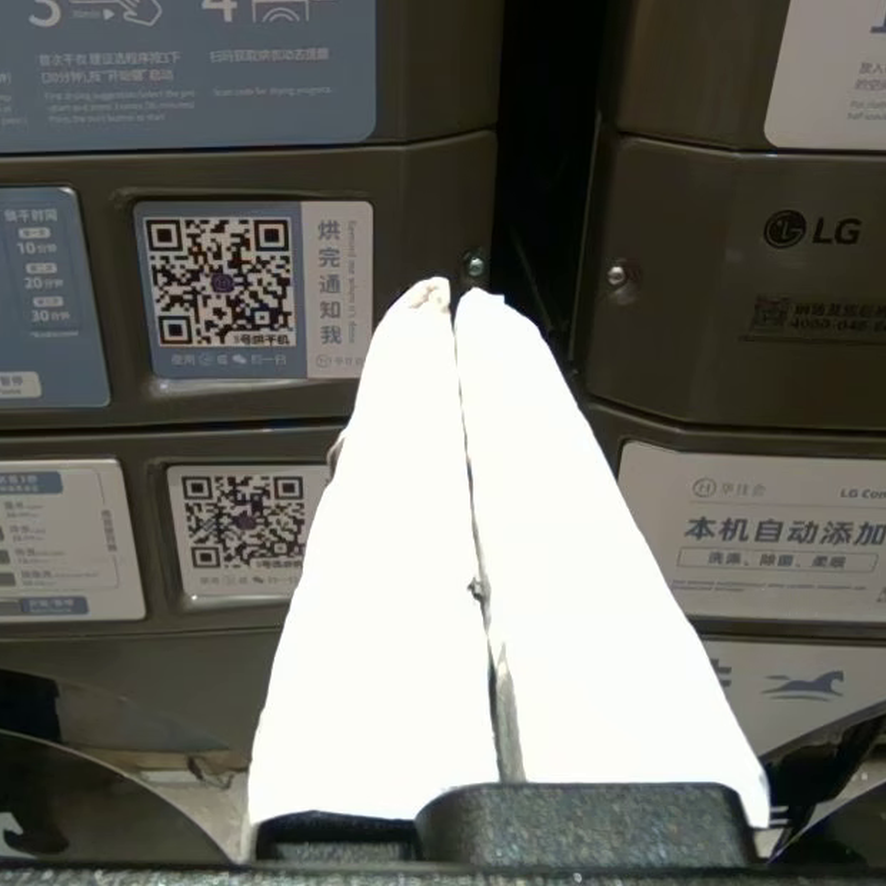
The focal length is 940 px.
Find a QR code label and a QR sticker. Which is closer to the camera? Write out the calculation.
QR code label: pixel (242, 512), depth ≈ 47.8 cm
QR sticker: pixel (223, 259), depth ≈ 40.6 cm
Compare the depths: 40.6 < 47.8
Answer: QR sticker
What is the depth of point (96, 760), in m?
0.59
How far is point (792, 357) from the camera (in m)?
0.42
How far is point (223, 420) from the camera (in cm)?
44.2
